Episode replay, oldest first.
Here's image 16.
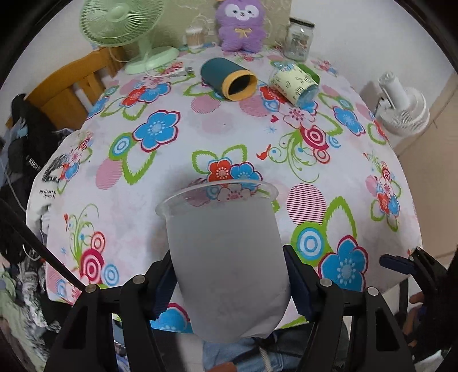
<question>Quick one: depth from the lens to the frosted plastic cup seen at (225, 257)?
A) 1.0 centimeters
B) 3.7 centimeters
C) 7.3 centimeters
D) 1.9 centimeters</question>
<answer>C) 7.3 centimeters</answer>
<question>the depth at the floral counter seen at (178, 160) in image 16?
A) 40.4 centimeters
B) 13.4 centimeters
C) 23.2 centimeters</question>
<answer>C) 23.2 centimeters</answer>
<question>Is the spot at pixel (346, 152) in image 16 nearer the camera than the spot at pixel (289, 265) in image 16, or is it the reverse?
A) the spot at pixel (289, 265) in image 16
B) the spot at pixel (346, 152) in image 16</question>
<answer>A) the spot at pixel (289, 265) in image 16</answer>
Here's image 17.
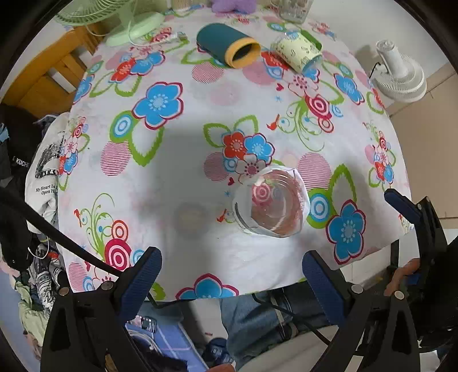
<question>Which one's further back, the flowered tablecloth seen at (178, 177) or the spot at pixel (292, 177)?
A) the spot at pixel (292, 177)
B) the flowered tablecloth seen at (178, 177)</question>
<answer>B) the flowered tablecloth seen at (178, 177)</answer>
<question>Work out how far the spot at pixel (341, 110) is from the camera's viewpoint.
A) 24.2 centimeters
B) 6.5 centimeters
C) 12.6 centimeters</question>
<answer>A) 24.2 centimeters</answer>
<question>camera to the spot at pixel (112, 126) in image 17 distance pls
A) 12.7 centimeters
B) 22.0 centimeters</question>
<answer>B) 22.0 centimeters</answer>
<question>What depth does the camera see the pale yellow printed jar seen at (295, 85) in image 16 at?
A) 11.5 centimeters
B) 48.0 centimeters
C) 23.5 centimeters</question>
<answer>C) 23.5 centimeters</answer>
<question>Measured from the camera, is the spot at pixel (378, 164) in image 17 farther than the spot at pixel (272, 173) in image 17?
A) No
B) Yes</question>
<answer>B) Yes</answer>
